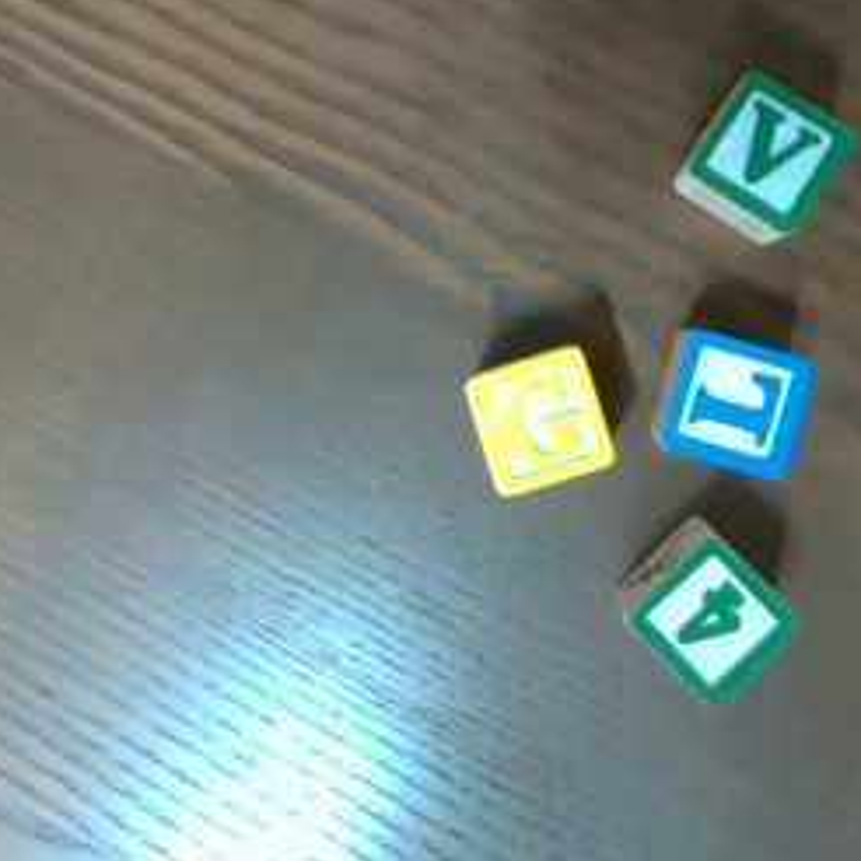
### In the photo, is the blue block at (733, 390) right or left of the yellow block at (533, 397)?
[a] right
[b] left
[a]

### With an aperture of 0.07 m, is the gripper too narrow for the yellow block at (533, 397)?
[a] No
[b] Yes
[a]

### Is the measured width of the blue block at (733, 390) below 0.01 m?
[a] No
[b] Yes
[a]

